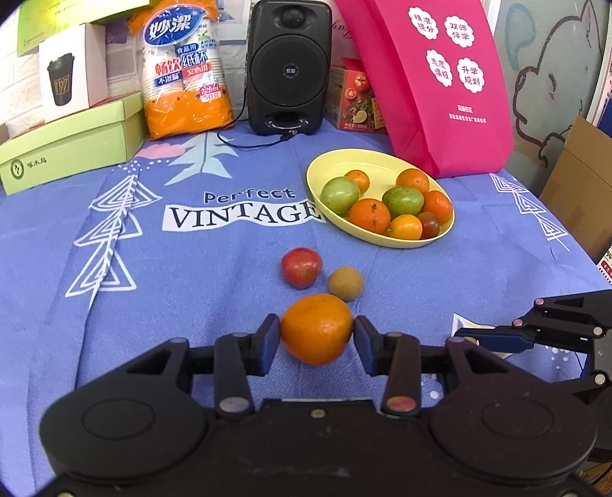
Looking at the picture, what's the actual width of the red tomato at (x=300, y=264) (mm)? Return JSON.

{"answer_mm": 31}

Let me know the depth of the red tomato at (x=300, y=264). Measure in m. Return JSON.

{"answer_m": 0.216}

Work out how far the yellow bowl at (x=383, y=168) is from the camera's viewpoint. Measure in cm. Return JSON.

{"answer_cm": 38.7}

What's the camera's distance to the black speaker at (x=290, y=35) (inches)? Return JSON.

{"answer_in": 12.6}

